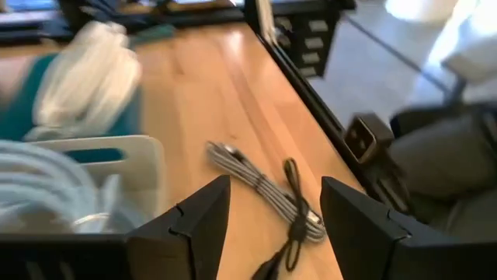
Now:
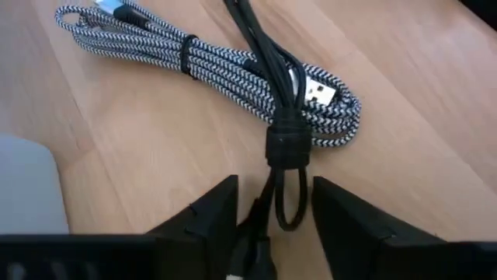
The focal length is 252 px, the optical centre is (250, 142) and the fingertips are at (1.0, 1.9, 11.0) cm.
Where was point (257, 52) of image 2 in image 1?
[295, 193]
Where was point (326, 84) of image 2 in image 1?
[316, 215]
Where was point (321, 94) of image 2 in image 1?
[313, 218]
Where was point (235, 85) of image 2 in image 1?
[278, 202]
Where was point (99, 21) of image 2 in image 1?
[222, 152]
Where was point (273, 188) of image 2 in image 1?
[287, 247]
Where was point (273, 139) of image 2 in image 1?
[293, 227]
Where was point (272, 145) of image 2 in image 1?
[292, 229]
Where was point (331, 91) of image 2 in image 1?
[317, 218]
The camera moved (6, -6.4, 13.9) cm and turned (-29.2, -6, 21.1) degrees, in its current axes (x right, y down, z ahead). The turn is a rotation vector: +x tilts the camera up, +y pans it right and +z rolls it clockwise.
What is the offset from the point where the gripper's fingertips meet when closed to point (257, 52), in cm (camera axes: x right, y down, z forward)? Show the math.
Match in image 1: (295, 193)
Lens distortion: small
Corrected for the turn = (295, 193) rotated by (29.2, 6, -21.1) degrees = (317, 37)
Parallax in x = 317 − 257 = 60 px
Pixels from centre = 317 − 250 = 67 px
Depth = (focal length × move right − pixels from centre × move ahead) ÷ parallax = (252 × 6 − 67 × 13.9) ÷ 60 = (1512 − 931.3) ÷ 60 = 580.7 ÷ 60 = 9.7 cm
Right of the camera = (x − centre x) × depth ÷ focal length = (257 − 250) × 9.7 ÷ 252 = 0.3 cm
Down from the camera = (y − centre y) × depth ÷ focal length = (52 − 142) × 9.7 ÷ 252 = -3.5 cm
Offset = (right, down, depth) − fingertips = (0.3, -3.5, 9.7) − (1.0, 1.9, 11.0) = (-0.7, -5.4, -1.3) cm
If I closed now, would that point be between the fingertips? no
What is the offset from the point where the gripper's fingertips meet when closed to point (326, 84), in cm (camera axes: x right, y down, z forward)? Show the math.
Match in image 1: (316, 215)
Lens distortion: small
Corrected for the turn = (316, 215) rotated by (29.2, 6, -21.1) degrees = (345, 51)
Parallax in y = 51 − 84 = -33 px
Pixels from centre = 51 − 142 = -91 px
Depth = (focal length × move down − pixels from centre × move ahead) ÷ parallax = (252 × (-6.4) − (-91) × 13.9) ÷ (-33) = (-1612.8 − (-1264.9)) ÷ (-33) = -347.9 ÷ (-33) = 10.5 cm
Right of the camera = (x − centre x) × depth ÷ focal length = (326 − 250) × 10.5 ÷ 252 = 3.2 cm
Down from the camera = (y − centre y) × depth ÷ focal length = (84 − 142) × 10.5 ÷ 252 = -2.4 cm
Offset = (right, down, depth) − fingertips = (3.2, -2.4, 10.5) − (1.0, 1.9, 11.0) = (2.2, -4.3, -0.5) cm
If I closed now, would that point be between the fingertips? no
